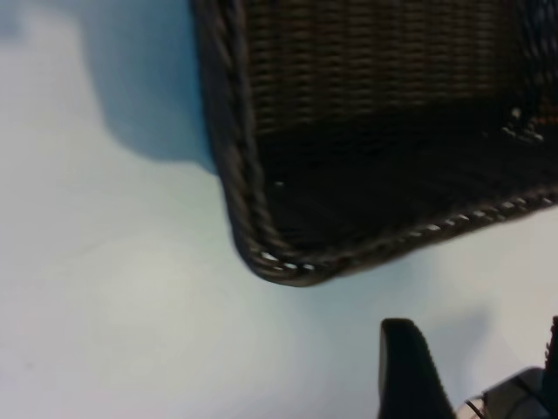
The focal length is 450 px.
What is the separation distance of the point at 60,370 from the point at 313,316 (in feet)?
0.394

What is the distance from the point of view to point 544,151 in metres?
0.230

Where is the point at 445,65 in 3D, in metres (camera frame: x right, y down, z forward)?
(0.085, -0.070, 0.239)

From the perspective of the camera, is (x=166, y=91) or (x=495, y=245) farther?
(x=495, y=245)

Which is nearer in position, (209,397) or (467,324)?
(209,397)

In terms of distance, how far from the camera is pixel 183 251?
0.644ft

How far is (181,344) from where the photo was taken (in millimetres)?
206

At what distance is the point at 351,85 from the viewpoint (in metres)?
0.214

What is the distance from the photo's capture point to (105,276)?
7.23 inches

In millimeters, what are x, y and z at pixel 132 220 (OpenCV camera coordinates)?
(-62, 9, 184)

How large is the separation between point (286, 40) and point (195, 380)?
6.33 inches

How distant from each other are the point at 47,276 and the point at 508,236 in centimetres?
28.0

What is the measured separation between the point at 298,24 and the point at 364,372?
199mm

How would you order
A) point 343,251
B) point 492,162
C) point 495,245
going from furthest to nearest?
point 495,245 → point 492,162 → point 343,251

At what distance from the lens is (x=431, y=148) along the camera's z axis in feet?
0.782

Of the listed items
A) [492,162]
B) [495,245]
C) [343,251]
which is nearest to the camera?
[343,251]

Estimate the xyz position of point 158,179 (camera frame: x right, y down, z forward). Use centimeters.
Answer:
(-5.1, -0.8, 18.5)

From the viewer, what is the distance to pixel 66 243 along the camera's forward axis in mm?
173

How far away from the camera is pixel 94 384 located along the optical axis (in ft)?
0.629

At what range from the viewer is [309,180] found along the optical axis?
20.8cm

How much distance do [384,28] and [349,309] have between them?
5.80 inches

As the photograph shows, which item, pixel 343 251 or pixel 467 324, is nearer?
pixel 343 251

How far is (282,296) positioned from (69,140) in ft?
0.398
